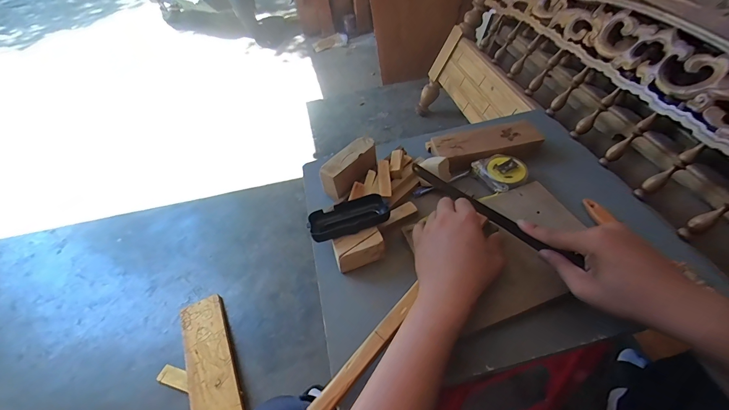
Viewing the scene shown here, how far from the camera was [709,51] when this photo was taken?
631 mm

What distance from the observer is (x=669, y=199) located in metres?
0.690

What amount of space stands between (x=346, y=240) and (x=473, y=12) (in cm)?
119.7

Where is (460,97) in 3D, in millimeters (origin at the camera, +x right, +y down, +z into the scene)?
(361, -401, 1234)

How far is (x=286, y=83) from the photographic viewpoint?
87.21 inches

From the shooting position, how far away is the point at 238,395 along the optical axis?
0.806 meters

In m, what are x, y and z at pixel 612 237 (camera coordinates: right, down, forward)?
(0.232, 0.031, 0.308)

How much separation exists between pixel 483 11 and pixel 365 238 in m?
1.163

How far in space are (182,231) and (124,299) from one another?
28.6 centimetres

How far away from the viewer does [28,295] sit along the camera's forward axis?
1089 mm

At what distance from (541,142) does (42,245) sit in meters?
1.648

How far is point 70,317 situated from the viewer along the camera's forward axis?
1033 millimetres

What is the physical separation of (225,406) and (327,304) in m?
0.590

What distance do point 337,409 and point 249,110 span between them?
2.034 metres

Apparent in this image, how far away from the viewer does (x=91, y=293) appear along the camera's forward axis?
1.077 m

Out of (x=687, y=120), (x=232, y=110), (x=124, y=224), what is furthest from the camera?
(x=232, y=110)

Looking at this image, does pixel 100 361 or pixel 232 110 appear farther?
pixel 232 110

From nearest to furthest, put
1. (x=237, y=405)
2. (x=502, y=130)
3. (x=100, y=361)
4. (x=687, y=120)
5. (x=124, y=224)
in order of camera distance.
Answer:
(x=502, y=130), (x=687, y=120), (x=237, y=405), (x=100, y=361), (x=124, y=224)

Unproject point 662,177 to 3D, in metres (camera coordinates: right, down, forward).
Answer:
(0.600, -0.054, 0.663)

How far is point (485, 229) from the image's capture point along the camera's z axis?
43.6 centimetres

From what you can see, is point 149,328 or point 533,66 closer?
point 149,328

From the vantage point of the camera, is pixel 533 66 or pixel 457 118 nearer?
pixel 533 66

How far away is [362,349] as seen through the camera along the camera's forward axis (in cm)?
35.2
